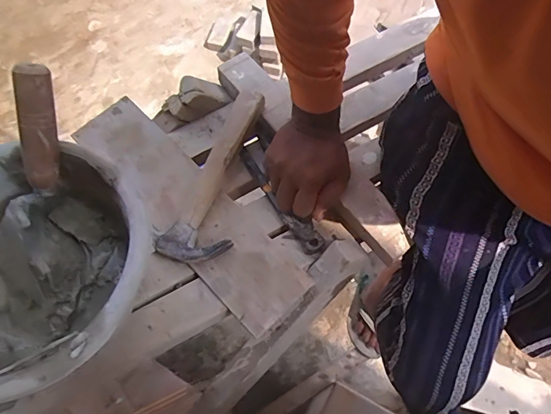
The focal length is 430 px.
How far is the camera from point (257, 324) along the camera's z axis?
1.727ft

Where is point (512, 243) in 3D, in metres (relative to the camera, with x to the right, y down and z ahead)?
(0.277, 0.043, 0.502)

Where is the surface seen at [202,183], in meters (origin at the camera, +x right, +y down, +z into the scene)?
(-0.098, -0.032, 0.588)

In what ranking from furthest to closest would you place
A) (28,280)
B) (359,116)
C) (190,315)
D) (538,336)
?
1. (538,336)
2. (359,116)
3. (190,315)
4. (28,280)

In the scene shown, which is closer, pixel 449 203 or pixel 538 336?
pixel 449 203

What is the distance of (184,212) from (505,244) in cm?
39.8

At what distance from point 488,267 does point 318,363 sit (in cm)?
156.0

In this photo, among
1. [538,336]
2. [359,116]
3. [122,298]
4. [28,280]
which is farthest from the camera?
[538,336]

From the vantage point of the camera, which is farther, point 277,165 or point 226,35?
point 226,35

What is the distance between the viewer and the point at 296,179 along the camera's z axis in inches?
21.23

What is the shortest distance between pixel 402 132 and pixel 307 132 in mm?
120

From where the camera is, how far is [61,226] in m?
0.50

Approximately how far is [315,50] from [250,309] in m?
0.31

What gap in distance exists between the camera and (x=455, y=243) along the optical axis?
506 millimetres

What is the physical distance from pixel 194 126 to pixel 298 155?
7.79 inches

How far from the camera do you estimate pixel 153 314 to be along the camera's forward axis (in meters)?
0.54

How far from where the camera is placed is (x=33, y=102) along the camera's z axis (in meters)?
0.40

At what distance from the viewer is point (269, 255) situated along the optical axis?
562 mm

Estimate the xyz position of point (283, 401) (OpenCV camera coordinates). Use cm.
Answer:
(1.9, 47.0, 104.9)

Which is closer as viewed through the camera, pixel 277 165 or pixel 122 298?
pixel 122 298

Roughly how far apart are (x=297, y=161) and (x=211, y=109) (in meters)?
0.20

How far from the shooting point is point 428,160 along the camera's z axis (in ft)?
1.69

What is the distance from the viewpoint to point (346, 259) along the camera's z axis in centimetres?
54.1
